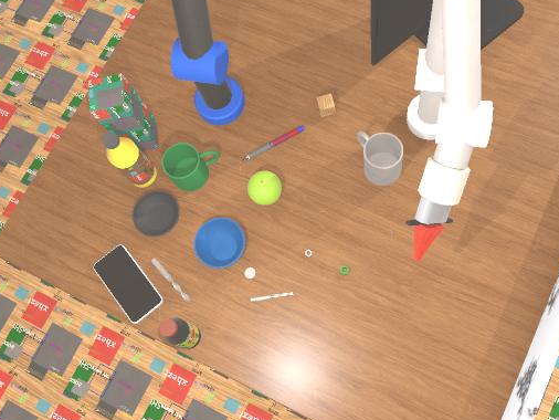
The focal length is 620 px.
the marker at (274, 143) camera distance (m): 1.33
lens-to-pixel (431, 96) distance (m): 1.17
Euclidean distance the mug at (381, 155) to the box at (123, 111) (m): 0.53
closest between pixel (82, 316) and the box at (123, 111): box at (123, 111)
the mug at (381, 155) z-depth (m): 1.30
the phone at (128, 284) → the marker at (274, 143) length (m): 0.42
